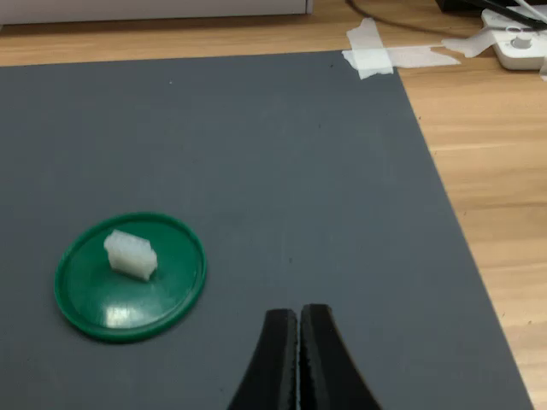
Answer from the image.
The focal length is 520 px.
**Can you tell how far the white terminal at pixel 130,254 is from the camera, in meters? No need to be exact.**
0.29 meters from the camera.

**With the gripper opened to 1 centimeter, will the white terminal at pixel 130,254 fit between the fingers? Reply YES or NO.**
NO.

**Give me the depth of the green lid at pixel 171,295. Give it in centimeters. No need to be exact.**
That's 29 centimeters.

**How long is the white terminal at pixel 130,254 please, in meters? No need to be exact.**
It's 0.03 meters long.

